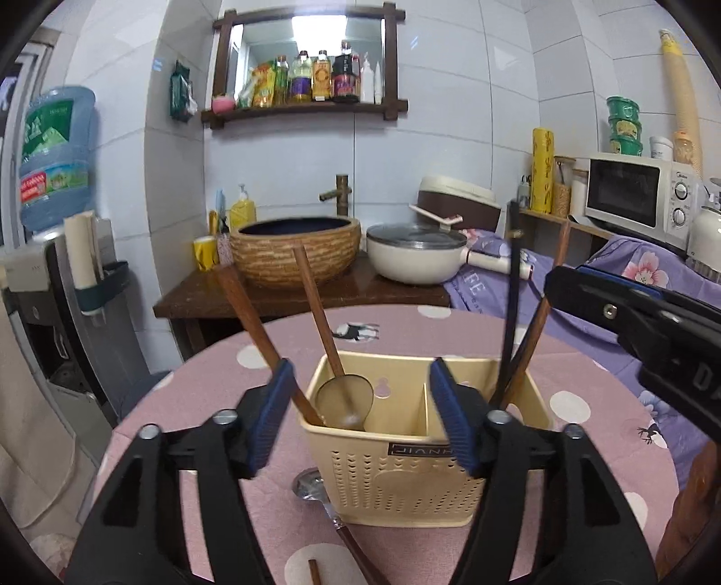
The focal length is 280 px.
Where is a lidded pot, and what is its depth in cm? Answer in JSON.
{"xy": [415, 254], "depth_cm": 65.8}
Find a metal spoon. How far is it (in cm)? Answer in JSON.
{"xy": [316, 488], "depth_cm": 20.9}
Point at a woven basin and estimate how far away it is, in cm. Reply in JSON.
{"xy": [295, 252], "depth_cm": 18.1}
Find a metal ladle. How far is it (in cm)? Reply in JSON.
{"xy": [345, 401], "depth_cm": 17.2}
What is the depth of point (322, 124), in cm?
89.9
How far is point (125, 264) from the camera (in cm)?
55.3
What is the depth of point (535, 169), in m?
0.898
